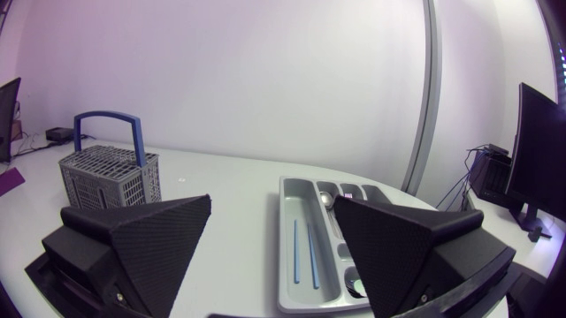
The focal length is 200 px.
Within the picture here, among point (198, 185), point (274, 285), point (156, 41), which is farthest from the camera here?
point (156, 41)

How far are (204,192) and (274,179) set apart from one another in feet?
0.743

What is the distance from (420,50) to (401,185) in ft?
2.262

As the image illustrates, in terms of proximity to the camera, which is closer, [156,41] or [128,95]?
[156,41]

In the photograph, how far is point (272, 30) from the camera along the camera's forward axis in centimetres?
68.5

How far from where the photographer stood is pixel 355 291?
214 millimetres

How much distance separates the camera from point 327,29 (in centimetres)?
68.5

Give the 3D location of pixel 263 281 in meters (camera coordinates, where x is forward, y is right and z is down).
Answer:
(0.254, -0.016, 0.199)

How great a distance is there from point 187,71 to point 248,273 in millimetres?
744

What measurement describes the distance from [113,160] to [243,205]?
31.3cm

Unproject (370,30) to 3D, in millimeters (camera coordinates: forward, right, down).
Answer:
(683, 412, -509)

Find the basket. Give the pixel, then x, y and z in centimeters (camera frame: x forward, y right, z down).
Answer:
(111, 177), at (25.1, -27.1, 4.7)

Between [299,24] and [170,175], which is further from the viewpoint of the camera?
[299,24]

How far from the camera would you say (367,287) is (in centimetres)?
6.2

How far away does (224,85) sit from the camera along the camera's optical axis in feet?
2.425

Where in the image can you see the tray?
(290, 256)

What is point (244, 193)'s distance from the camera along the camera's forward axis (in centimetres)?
52.4

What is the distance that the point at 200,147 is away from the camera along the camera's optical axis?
2.636 feet

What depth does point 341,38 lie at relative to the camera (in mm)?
696
